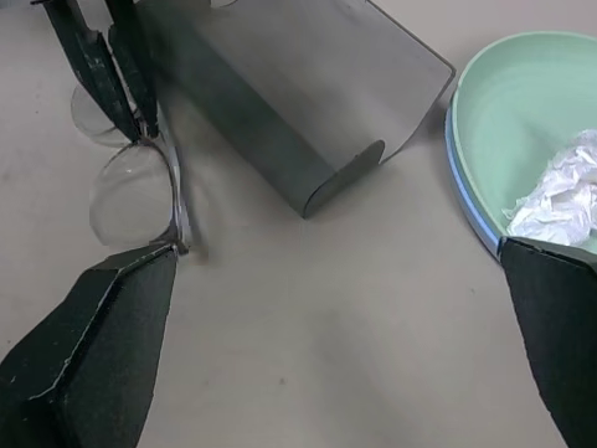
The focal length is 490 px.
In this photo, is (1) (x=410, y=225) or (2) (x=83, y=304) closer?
(2) (x=83, y=304)

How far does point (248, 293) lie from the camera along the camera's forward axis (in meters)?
0.211

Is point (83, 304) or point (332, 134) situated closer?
point (83, 304)

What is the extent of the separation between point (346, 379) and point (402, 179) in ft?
0.346

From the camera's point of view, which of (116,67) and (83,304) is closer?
(83,304)

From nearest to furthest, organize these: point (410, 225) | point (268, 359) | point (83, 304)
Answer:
point (83, 304) < point (268, 359) < point (410, 225)

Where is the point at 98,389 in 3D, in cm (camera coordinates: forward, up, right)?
(6.6, -2.2, -2.7)

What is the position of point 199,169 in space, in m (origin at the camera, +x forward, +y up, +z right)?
(0.236, 0.027, -0.048)

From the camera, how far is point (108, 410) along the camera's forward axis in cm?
6.9

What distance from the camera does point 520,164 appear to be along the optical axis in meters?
0.265

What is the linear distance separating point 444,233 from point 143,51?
16.6 centimetres

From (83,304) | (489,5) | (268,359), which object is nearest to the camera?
(83,304)

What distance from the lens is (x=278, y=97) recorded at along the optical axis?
9.82 inches

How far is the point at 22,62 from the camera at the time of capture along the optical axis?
9.62 inches

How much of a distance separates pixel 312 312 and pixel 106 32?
0.187 meters

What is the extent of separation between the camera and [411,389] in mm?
204

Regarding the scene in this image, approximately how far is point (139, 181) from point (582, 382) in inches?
7.69

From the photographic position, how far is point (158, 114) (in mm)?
239

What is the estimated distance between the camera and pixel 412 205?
246 millimetres

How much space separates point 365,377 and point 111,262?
0.143 meters

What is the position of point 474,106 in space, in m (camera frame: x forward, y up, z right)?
(0.273, 0.066, 0.099)

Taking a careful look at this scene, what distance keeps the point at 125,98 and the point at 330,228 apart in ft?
0.377

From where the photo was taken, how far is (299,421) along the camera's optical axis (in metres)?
0.191
